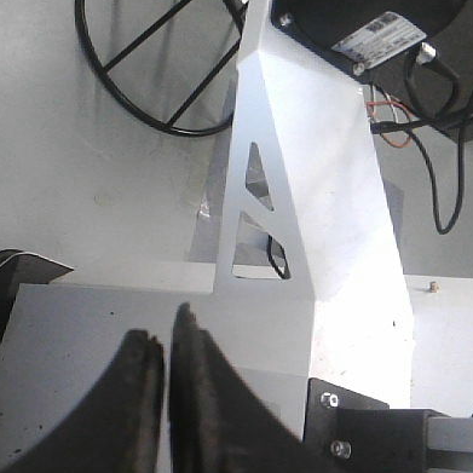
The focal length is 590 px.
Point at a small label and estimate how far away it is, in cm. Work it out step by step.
Location: (390, 34)
Edges: (351, 57), (410, 22)
Size in the image = √((410 − 351)² + (57 − 22)²) = 69 px
Real size ≈ 4.9 cm
Depth = focal length × real size / size in the image = 590 × 4.9 / 69 = 41.9 cm
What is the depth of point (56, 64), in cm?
119.8
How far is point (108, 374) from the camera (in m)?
0.109
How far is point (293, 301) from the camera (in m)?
0.515
